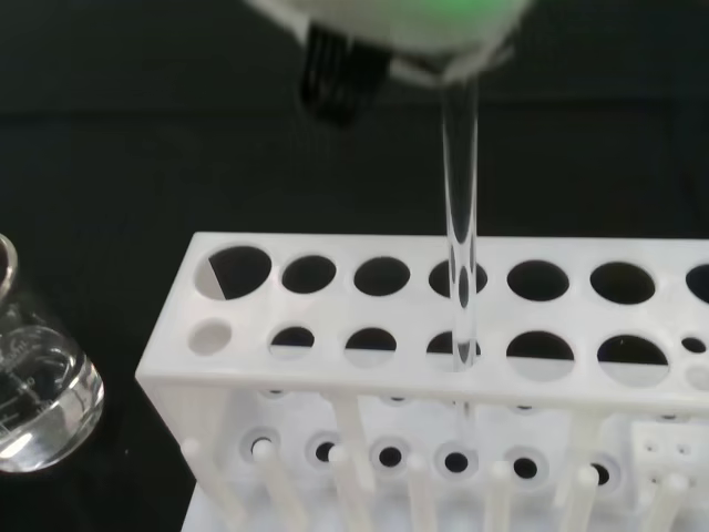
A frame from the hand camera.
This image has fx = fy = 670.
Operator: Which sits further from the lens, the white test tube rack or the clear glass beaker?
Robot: The clear glass beaker
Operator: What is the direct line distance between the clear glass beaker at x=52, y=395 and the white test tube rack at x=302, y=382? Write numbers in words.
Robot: Five inches
